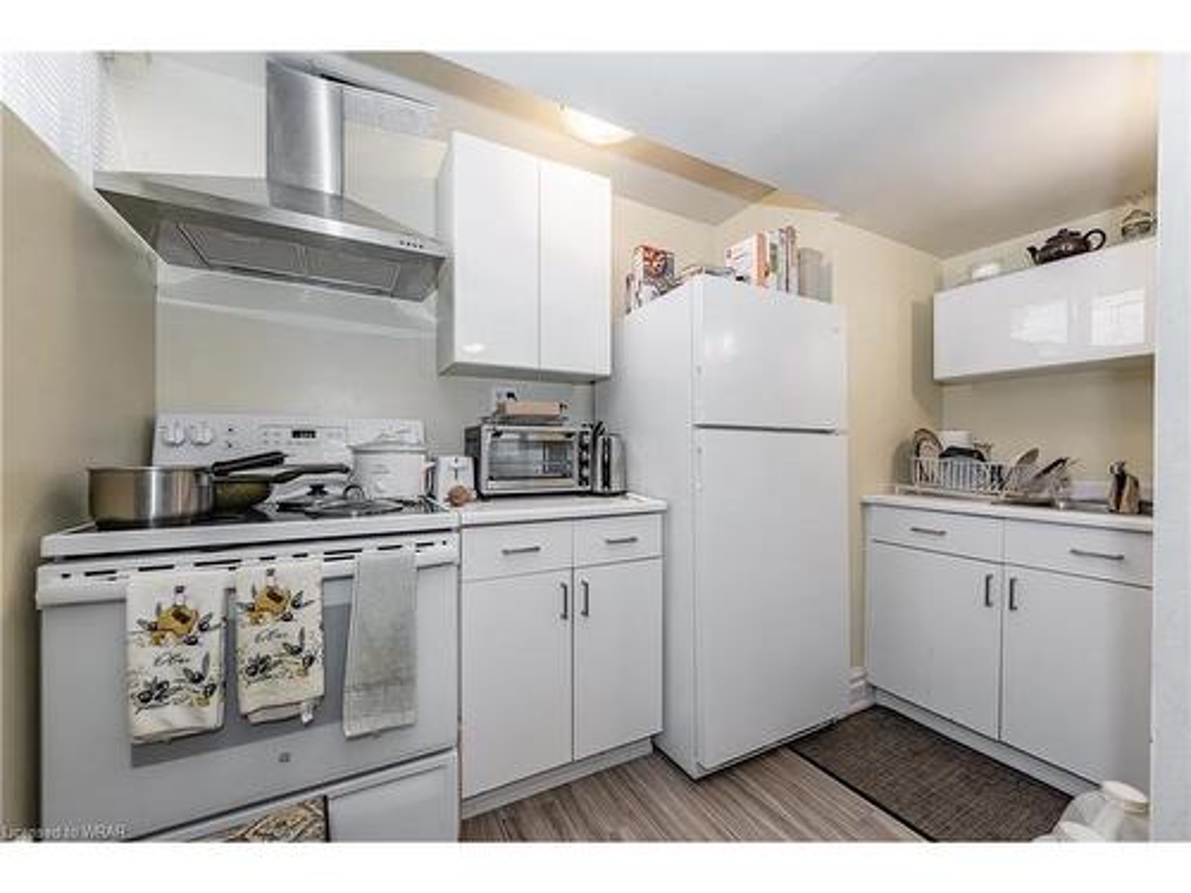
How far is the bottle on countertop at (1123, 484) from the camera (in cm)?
150.8
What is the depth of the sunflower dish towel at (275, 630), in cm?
105.4
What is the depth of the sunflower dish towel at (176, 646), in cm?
96.7
